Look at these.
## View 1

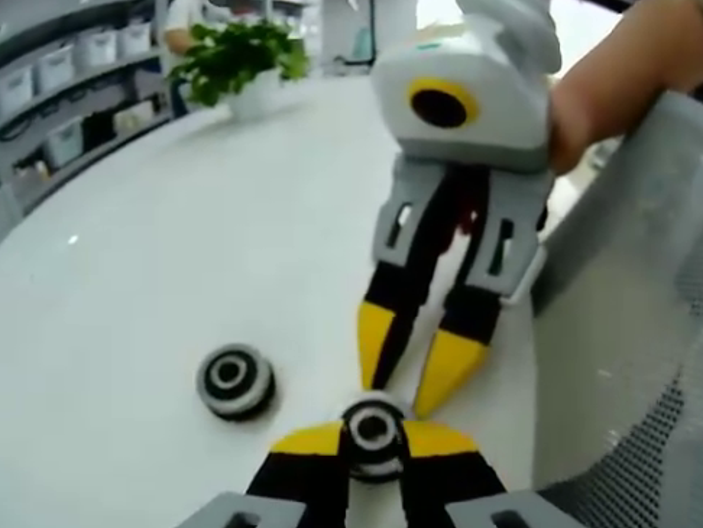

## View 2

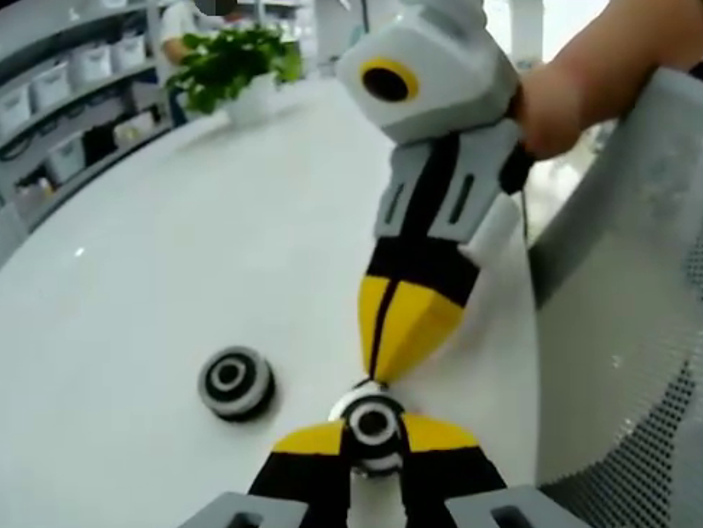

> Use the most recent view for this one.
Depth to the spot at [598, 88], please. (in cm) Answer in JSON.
{"result_cm": 12.2}
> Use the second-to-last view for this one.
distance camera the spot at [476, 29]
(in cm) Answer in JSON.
{"result_cm": 8.4}
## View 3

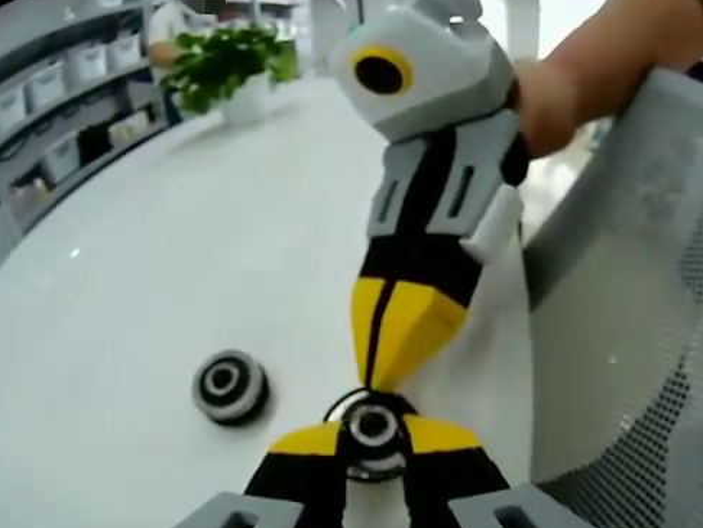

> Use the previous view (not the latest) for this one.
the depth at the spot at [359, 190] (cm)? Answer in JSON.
{"result_cm": 32.8}
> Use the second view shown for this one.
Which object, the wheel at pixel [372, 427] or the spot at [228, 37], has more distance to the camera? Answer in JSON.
{"result": "spot at [228, 37]"}
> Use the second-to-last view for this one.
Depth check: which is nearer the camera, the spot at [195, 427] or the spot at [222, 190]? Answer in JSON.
{"result": "spot at [195, 427]"}
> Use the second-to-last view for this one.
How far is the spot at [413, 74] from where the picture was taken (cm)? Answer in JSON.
{"result_cm": 11.2}
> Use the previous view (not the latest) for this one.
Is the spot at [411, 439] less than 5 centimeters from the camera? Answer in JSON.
{"result": false}
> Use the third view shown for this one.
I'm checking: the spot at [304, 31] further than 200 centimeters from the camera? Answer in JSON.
{"result": true}
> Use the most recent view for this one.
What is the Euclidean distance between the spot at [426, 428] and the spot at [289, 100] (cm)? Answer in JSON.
{"result_cm": 104.2}
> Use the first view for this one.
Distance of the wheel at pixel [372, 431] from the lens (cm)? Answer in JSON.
{"result_cm": 12.3}
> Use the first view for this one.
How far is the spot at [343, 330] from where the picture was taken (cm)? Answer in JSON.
{"result_cm": 18.7}
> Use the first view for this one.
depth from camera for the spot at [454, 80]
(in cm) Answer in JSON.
{"result_cm": 9.1}
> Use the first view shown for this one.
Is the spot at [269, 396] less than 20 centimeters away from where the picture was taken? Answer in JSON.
{"result": true}
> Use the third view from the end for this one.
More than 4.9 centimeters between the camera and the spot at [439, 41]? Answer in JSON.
{"result": true}
